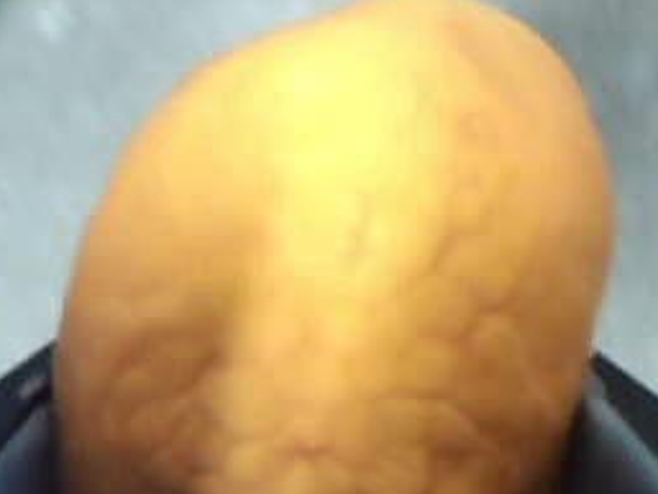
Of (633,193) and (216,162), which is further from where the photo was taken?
(633,193)

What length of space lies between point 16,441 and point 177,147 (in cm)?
3.0

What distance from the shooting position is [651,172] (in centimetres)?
26.3

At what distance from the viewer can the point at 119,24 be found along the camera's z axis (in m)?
0.28

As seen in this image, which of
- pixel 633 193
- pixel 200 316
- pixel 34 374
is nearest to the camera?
pixel 200 316

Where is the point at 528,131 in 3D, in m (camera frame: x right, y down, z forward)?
(0.019, -0.011, 0.107)

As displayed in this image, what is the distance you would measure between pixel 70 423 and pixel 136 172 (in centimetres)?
2.4

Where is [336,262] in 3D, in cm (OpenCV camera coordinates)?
(0.1, 0.1, 9.5)

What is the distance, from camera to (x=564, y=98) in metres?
0.12

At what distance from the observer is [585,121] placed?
0.388 feet

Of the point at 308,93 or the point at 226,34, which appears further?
the point at 226,34

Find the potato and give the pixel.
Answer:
[334, 359]

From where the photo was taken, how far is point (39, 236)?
0.28 meters

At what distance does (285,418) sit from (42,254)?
0.653ft

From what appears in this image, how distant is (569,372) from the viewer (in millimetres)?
111

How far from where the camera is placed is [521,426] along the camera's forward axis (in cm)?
10.3

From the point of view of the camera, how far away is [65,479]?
0.12 metres
